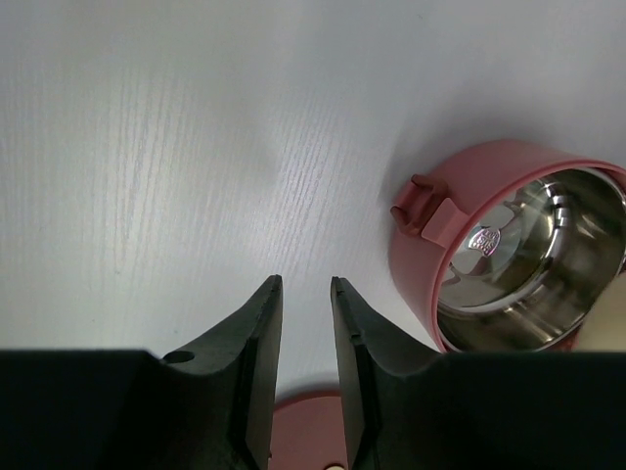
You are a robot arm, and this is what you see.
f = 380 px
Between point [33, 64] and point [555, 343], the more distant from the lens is point [555, 343].
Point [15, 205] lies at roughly 21.0cm from the camera.
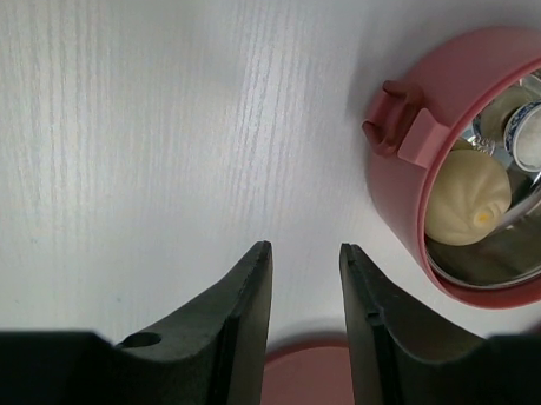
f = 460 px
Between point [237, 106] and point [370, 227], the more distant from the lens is point [370, 227].
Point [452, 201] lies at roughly 24.2cm from the camera.
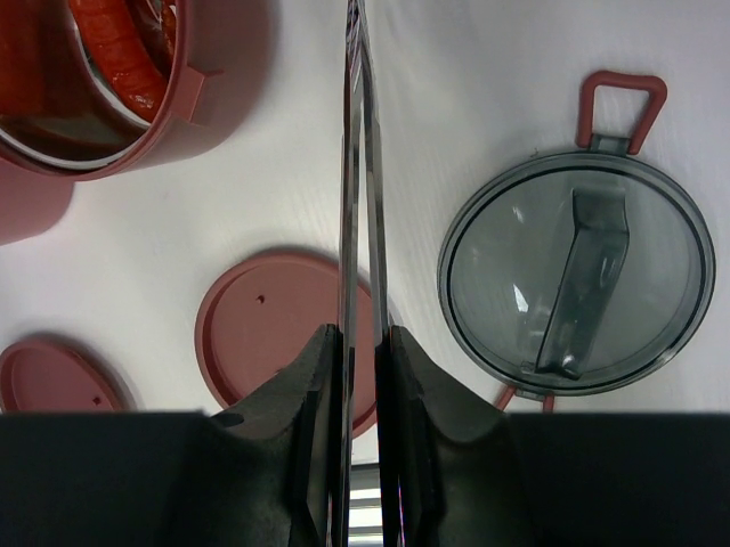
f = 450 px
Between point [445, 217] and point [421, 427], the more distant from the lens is point [445, 217].
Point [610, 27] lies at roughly 21.1cm from the camera.
